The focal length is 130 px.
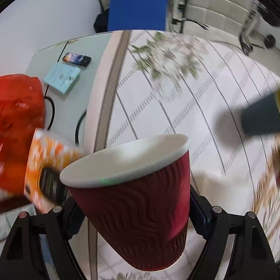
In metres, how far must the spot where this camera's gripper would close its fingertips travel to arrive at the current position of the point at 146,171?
0.081

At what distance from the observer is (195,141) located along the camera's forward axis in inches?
7.52

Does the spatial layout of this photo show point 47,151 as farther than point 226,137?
No

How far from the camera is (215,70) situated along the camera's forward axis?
195 millimetres

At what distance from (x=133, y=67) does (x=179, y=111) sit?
11.2cm

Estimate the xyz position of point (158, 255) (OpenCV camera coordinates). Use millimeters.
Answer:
(14, 82, 66)

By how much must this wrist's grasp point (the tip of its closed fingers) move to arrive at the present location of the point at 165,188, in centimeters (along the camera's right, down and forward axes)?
(1.5, -1.8, -7.1)

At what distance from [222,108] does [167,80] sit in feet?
0.346

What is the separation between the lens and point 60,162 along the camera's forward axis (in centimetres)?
15.5

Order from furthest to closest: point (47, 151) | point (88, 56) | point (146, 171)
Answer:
1. point (88, 56)
2. point (47, 151)
3. point (146, 171)

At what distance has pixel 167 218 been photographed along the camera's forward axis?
0.200ft

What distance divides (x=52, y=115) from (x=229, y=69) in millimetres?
369

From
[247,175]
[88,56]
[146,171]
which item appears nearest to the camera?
[146,171]

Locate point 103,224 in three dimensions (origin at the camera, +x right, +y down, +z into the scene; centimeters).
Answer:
(-2.0, 4.6, 5.9)

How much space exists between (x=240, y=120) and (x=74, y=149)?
280 millimetres

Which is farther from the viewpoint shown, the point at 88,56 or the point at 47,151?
the point at 88,56

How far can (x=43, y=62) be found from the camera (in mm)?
235

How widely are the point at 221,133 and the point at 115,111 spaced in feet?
0.587

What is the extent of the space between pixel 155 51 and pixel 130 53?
0.047 meters

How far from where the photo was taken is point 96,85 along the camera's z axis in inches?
8.25

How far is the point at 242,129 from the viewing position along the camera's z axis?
7.23 inches

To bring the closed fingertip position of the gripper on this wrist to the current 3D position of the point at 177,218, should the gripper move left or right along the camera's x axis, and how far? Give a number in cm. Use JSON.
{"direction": "right", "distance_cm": 2.6}

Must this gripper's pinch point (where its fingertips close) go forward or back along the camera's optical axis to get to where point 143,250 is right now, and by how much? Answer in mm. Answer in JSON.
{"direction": "back", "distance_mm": 66}

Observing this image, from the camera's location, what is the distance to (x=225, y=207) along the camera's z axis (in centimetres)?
17.7

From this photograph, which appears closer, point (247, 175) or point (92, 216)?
point (92, 216)

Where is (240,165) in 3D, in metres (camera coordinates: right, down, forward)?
(0.179, 0.042, 0.180)

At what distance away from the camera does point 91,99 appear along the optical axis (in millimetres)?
208
